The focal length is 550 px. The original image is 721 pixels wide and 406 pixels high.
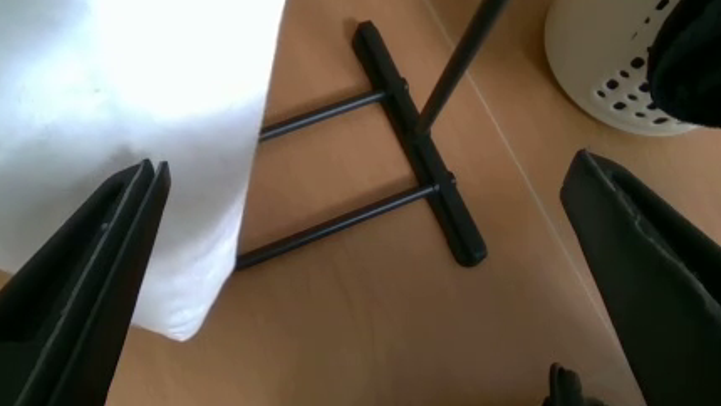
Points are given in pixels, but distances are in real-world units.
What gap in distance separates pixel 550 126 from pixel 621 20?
0.690ft

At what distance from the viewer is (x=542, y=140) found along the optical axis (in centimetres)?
86.2

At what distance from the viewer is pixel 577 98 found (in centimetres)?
86.3

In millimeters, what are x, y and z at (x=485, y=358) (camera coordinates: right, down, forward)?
(165, 207, 745)

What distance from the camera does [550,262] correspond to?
0.80 metres

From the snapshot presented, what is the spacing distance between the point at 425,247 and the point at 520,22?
429 mm

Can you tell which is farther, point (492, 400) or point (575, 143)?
point (575, 143)

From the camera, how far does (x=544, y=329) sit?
768 mm

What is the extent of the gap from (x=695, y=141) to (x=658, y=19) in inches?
13.51

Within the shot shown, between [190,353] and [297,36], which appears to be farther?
[297,36]

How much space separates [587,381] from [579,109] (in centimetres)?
41.1

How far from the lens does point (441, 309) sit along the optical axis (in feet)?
2.49

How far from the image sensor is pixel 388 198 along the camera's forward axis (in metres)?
0.78

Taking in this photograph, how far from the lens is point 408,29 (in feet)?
2.95

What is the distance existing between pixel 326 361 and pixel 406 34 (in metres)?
0.53

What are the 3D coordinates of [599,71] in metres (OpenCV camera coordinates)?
(0.331, -0.184, 0.783)

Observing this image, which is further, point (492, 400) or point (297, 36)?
point (297, 36)

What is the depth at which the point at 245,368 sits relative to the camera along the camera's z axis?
703mm

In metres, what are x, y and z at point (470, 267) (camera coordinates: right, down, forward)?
(0.152, 0.090, 0.782)

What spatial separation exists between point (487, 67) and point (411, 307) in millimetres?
407

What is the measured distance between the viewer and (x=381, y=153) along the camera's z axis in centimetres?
82.3
